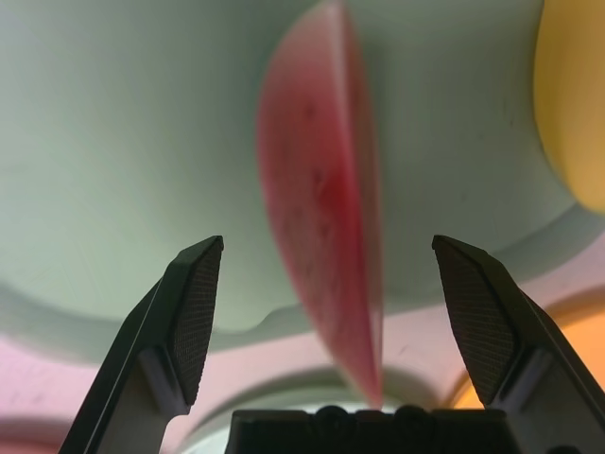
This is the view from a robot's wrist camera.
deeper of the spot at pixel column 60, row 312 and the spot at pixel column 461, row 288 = the spot at pixel column 60, row 312
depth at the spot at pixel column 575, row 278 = 203 millimetres
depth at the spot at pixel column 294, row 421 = 64 millimetres
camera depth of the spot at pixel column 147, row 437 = 78 millimetres
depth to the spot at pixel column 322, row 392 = 221 millimetres
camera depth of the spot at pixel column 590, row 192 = 160 millimetres
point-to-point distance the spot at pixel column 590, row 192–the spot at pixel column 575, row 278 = 66 millimetres
